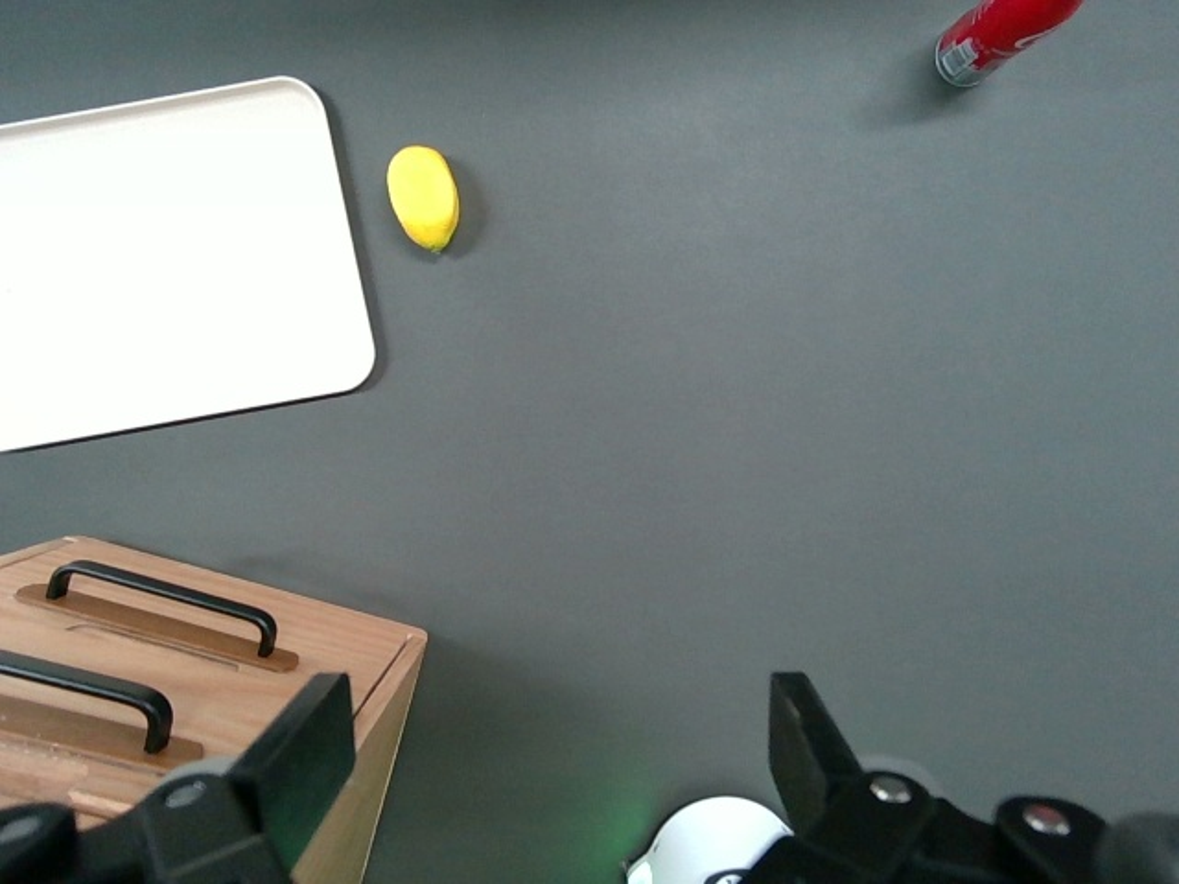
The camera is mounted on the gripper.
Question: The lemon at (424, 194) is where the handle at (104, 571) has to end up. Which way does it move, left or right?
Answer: right

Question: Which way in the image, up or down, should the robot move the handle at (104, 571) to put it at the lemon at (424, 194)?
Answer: up

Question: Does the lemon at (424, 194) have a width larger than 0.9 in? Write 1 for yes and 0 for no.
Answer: 1

